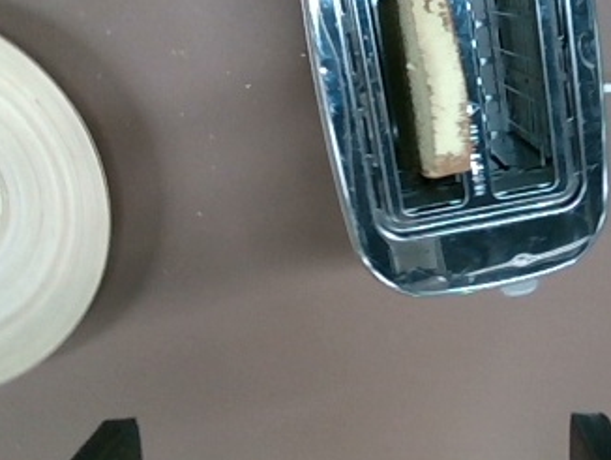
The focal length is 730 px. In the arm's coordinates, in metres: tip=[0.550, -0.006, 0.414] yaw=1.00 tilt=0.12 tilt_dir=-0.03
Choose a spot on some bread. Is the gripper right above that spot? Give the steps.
Bread: pixel (420, 2)
Going straight down, the gripper lands at: (352, 178)
Error right in the image ≈ 0.035 m
Error up in the image ≈ 0.092 m
Image right, in the arm's axes = (cos(yaw), sin(yaw)) = (cos(1.00), sin(1.00)) = (0.540, 0.841)
Image up, in the arm's axes = (-sin(yaw), cos(yaw)) = (-0.841, 0.540)
Move = error right × image right + error up × image up = 0.035 × (0.540, 0.841) + 0.092 × (-0.841, 0.540) = (-0.058, 0.079) m
Target = tip + move = (0.550, -0.006) + (-0.058, 0.079) = (0.492, 0.073) m
Distance to move = √((-0.058)² + 0.079²) = 0.098 m
Lined up (within 0.02 m)? 0.098 ≥ 0.02, so no
